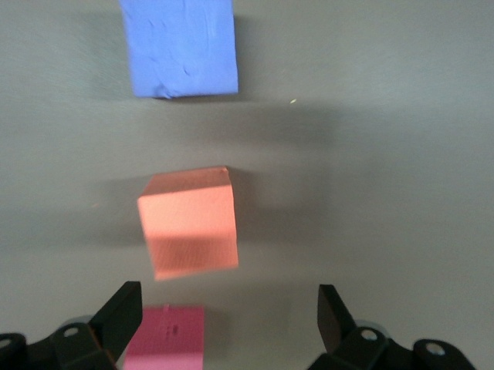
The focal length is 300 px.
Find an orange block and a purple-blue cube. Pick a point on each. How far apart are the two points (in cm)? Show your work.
Orange block: at (188, 223), depth ~ 19.1 cm
Purple-blue cube: at (185, 47), depth ~ 17.2 cm
Difference in the image plane ~ 10.4 cm
Depth difference = 19.1 - 17.2 = 1.9 cm
Distance = sqrt(difference in the image plane**2 + depth difference**2) = sqrt(10.4**2 + 1.9**2) = 10.6 cm
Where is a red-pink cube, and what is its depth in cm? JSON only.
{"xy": [164, 337], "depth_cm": 25.0}
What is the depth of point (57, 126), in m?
0.22
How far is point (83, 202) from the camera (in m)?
0.24
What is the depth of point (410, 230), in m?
0.30
